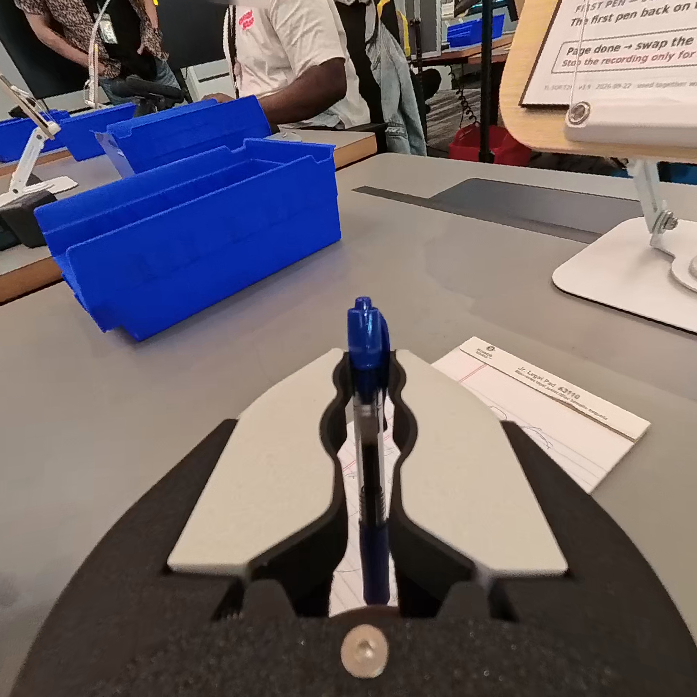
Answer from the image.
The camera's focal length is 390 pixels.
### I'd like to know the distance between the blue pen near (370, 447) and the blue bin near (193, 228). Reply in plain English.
Straight-line distance, the blue pen near (370, 447) to the blue bin near (193, 228): 32.6cm.

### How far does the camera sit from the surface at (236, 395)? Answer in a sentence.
The distance between the camera and the surface at (236, 395) comes out to 30.3cm.

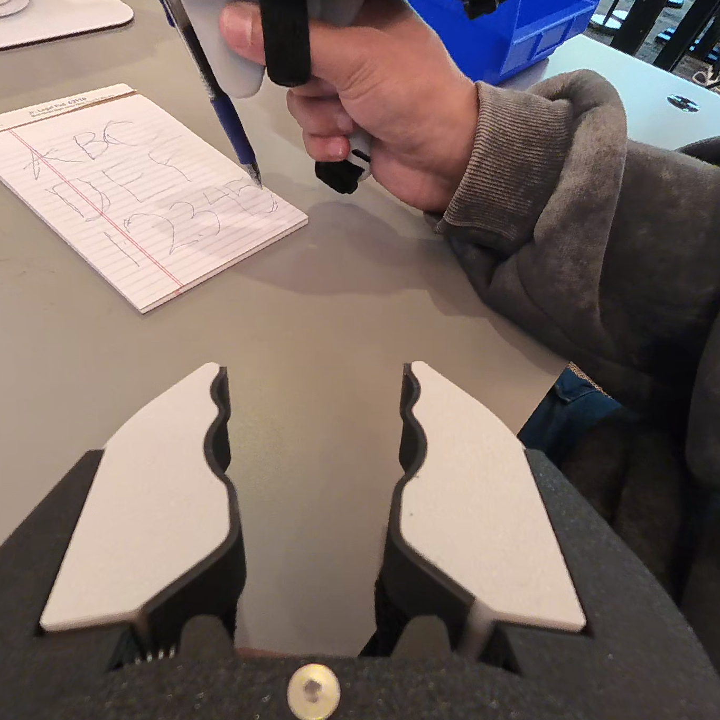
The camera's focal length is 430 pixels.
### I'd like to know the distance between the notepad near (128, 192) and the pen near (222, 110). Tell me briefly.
Straight-line distance, the notepad near (128, 192) to the pen near (222, 110): 7.9cm.

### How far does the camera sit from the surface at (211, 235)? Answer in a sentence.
The distance between the camera and the surface at (211, 235) comes out to 26.1cm.

